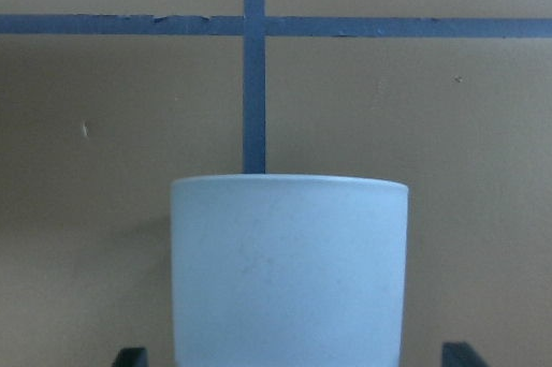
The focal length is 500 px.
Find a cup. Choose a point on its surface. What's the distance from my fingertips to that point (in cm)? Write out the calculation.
Where the fingertips would meet: pixel (291, 359), depth ~ 16.0 cm
Cup: pixel (289, 261), depth ~ 12.8 cm
Forward = object depth - fingertip depth = 12.8 - 16.0 = -3.2 cm
Right of the fingertips ~ -0.3 cm
Down from the fingertips ~ -3.7 cm
Straight-line distance = sqrt(forward**2 + right**2 + down**2) = sqrt((-3.2)**2 + (-0.3)**2 + (-3.7)**2) = 4.9 cm
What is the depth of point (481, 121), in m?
0.22
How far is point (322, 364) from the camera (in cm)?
13.0
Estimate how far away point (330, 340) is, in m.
0.13
